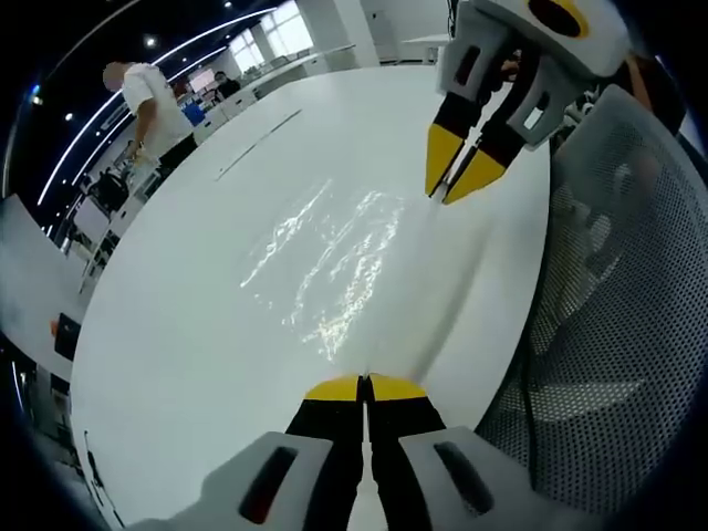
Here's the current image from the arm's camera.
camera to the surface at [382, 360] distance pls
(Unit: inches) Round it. 7 inches
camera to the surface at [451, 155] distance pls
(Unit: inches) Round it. 5 inches
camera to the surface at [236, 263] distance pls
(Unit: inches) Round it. 11 inches
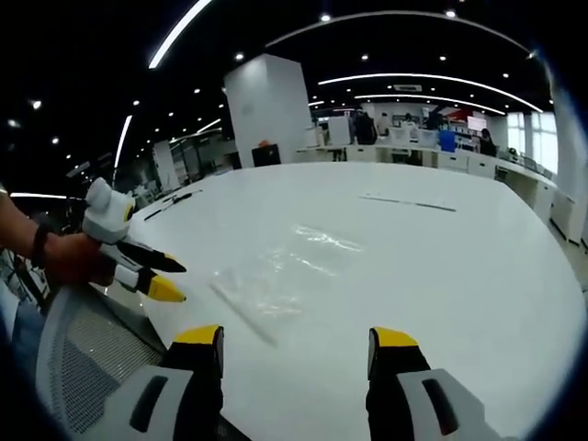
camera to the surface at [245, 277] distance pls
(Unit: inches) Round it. 12 inches
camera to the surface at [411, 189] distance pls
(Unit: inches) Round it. 22 inches
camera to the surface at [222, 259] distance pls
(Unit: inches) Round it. 15 inches
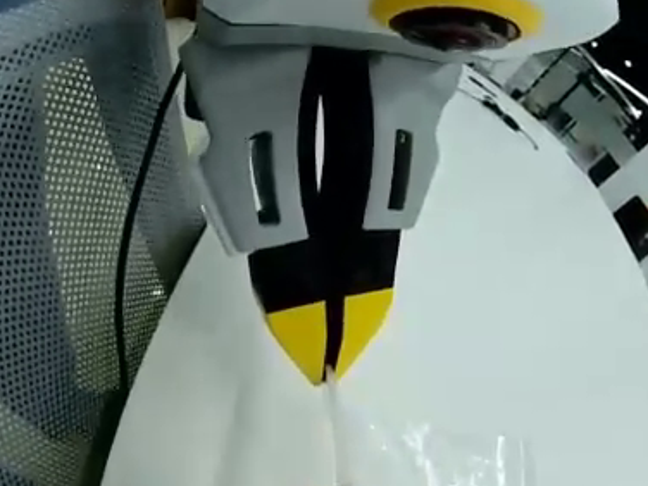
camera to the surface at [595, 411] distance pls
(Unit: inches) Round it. 13 inches
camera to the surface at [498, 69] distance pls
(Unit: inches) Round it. 156 inches
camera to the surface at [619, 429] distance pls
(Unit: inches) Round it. 13 inches
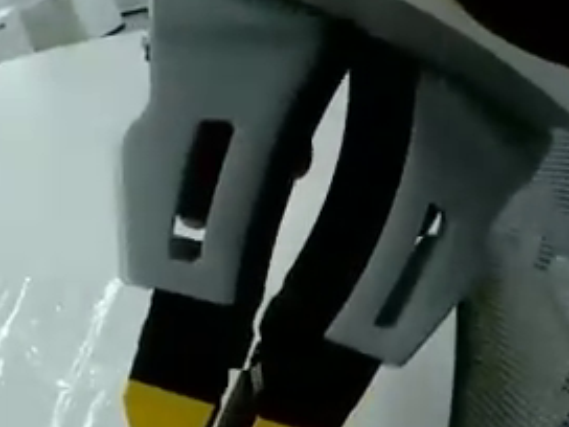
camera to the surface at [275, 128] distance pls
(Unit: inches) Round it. 3 inches
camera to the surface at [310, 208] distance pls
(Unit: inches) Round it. 13 inches
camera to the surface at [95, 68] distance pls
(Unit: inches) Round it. 27 inches
